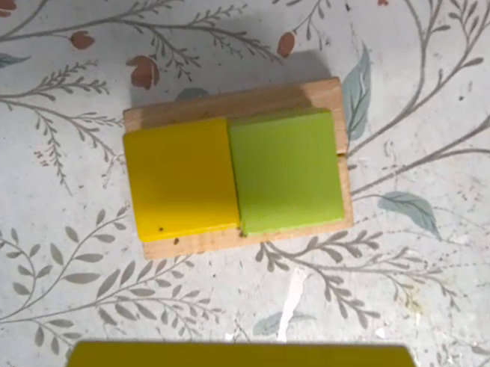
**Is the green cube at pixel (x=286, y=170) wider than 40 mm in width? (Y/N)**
N

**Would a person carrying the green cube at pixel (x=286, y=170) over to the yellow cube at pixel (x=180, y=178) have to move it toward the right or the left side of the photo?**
left

